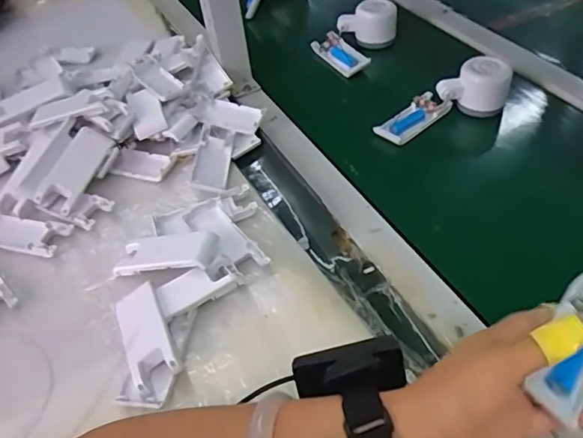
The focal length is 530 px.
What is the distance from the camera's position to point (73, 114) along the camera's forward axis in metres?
0.61

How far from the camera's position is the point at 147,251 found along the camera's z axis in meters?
0.51

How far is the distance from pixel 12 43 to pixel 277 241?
672 mm

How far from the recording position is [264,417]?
315 mm

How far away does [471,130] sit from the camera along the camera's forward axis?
0.66 metres

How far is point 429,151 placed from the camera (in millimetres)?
664

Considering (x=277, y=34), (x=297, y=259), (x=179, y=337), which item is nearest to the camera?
(x=179, y=337)

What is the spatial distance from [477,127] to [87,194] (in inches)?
18.20

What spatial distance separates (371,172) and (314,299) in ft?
0.80

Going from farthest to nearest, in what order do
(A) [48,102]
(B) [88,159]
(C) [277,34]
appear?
(C) [277,34], (A) [48,102], (B) [88,159]

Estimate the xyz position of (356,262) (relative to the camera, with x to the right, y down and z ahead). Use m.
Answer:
(0.060, 0.040, 0.494)

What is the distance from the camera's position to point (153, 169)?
60.4 cm

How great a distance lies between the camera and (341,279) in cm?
48.3

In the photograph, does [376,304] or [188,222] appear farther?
[188,222]

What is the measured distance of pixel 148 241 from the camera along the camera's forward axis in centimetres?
51.8

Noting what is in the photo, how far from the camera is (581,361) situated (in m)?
0.34

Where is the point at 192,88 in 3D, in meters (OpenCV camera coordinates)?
(-0.124, -0.164, 0.675)

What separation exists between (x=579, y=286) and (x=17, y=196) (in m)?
0.54

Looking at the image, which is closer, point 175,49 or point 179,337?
point 179,337

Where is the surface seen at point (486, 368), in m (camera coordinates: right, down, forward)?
(0.103, 0.079, 0.282)

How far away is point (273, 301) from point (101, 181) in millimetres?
260

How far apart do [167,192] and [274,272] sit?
0.551 feet

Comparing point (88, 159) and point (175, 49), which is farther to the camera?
point (175, 49)
